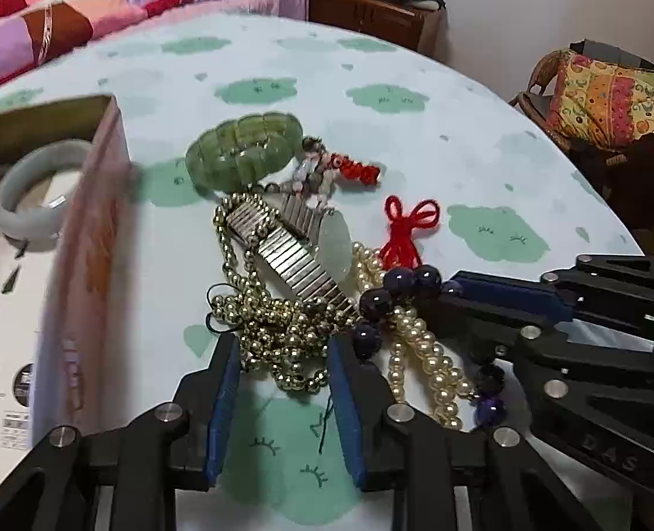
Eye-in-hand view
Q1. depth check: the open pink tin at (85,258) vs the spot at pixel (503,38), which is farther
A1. The spot at pixel (503,38) is more distant.

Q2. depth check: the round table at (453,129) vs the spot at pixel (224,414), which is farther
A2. The round table at (453,129) is more distant.

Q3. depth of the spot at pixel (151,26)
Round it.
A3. Depth: 75 centimeters.

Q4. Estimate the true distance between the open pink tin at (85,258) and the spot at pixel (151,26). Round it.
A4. Somewhere around 100 centimeters.

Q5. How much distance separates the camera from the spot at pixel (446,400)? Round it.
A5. I'd say 12 centimeters.

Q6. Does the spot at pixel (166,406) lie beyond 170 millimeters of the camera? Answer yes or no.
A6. No.

